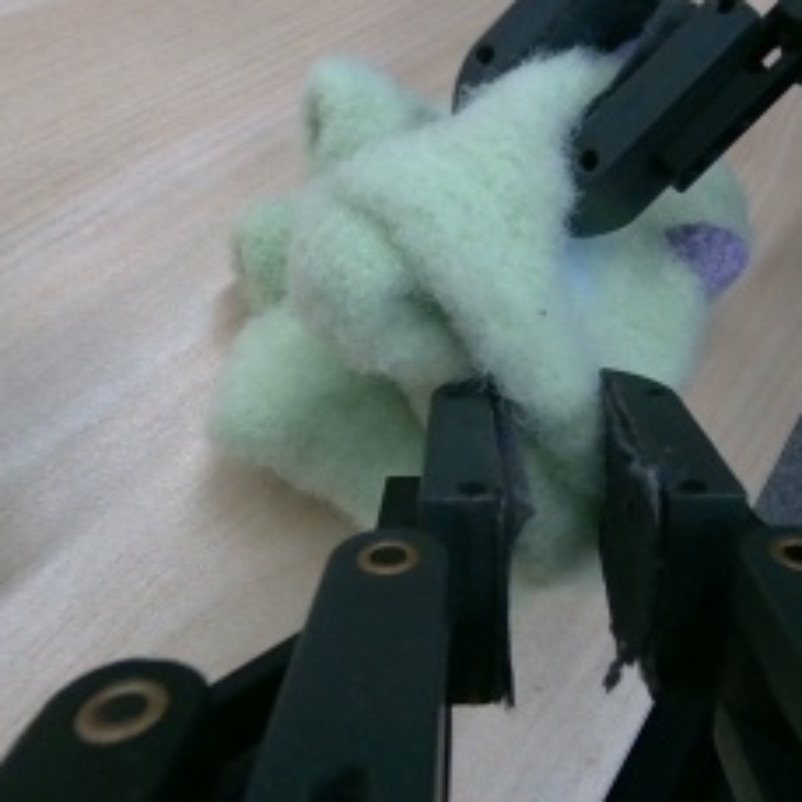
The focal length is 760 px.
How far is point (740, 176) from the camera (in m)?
0.230
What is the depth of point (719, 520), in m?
0.071
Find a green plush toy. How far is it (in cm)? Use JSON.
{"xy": [422, 281], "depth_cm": 8.8}
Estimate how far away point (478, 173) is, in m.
0.089
